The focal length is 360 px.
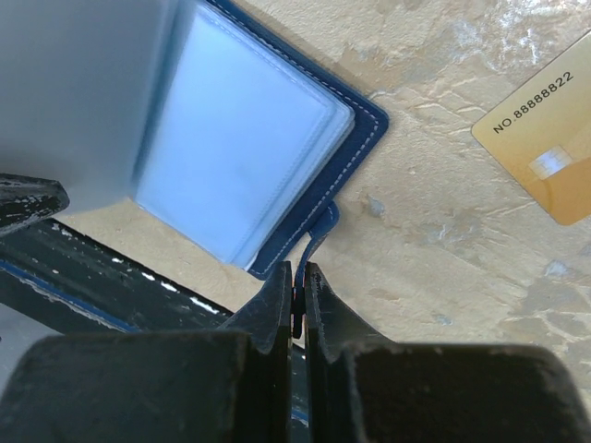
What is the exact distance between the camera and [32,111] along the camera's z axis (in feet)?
0.352

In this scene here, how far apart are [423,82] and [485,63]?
19mm

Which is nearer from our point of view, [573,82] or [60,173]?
[573,82]

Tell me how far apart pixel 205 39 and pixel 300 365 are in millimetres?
106

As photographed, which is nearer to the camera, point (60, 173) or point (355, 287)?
point (60, 173)

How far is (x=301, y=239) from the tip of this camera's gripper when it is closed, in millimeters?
22

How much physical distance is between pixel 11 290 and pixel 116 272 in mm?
102

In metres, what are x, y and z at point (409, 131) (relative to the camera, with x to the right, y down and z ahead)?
(0.038, -0.034, 0.129)

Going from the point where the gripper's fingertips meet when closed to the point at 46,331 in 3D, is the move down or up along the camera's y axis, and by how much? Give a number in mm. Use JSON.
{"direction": "down", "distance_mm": 63}

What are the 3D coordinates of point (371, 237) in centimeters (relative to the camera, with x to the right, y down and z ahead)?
(3.0, 0.5, 15.9)

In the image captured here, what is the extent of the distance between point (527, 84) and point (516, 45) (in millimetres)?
12

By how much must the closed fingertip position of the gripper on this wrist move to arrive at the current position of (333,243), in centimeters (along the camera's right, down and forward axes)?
(1.5, -1.1, 1.6)

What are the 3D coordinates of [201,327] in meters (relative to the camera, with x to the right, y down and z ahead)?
(-0.063, 0.063, 0.227)

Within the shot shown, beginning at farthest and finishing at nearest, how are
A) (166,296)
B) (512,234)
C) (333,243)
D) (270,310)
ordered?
1. (166,296)
2. (333,243)
3. (512,234)
4. (270,310)

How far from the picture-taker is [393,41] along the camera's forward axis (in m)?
0.114

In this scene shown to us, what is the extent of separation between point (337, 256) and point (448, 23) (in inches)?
3.97

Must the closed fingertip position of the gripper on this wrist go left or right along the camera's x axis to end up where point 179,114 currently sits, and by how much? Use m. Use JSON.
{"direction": "left", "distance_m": 0.044}

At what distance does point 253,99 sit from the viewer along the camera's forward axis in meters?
0.124

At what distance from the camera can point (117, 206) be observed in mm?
189

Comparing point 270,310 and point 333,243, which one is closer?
point 270,310

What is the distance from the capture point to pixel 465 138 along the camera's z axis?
12.5 centimetres

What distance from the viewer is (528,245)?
142mm

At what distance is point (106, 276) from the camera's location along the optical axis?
8.78 inches

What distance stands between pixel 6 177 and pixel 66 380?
0.113m

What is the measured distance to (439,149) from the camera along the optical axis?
12.9cm

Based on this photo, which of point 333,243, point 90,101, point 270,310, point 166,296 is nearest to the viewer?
point 270,310

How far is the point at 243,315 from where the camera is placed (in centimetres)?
9.0
